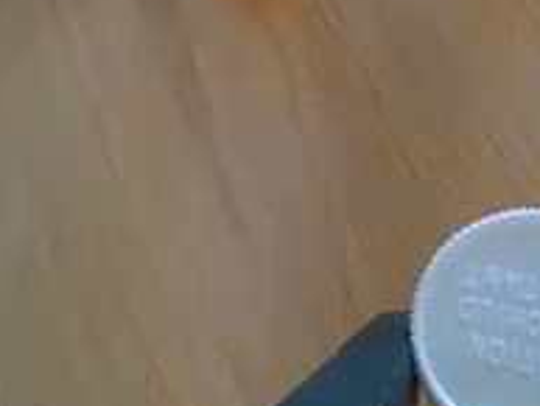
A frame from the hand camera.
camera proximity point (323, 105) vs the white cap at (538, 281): The white cap at (538, 281).
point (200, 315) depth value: 6.4 inches.
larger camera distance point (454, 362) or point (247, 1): Point (247, 1).
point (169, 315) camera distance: 6.4 inches.
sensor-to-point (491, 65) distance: 6.7 inches.
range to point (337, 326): 6.2 inches.
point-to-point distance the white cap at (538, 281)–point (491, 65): 3.3 inches.
